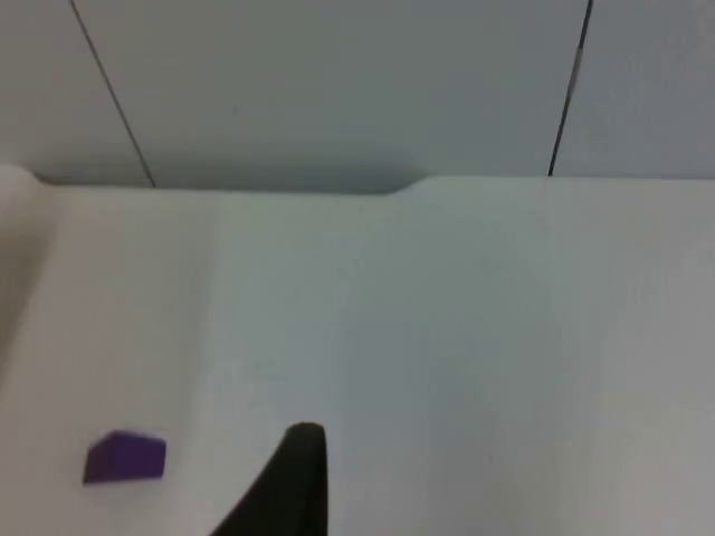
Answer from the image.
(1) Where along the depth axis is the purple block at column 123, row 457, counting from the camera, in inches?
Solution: 19.1 in or so.
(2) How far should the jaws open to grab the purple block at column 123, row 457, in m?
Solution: Looks like 0.034 m.
